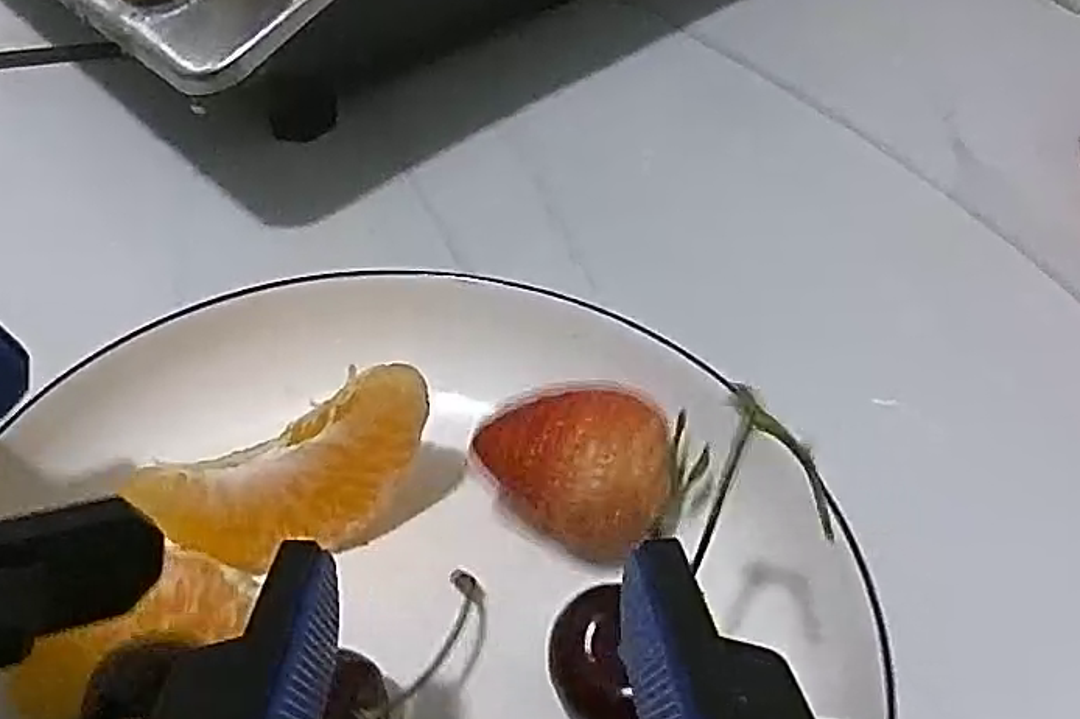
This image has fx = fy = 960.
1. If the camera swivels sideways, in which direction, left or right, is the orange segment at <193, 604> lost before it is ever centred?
Right
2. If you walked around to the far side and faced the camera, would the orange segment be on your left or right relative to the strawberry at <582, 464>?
Right
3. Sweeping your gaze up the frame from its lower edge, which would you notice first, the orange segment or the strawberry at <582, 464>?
The orange segment
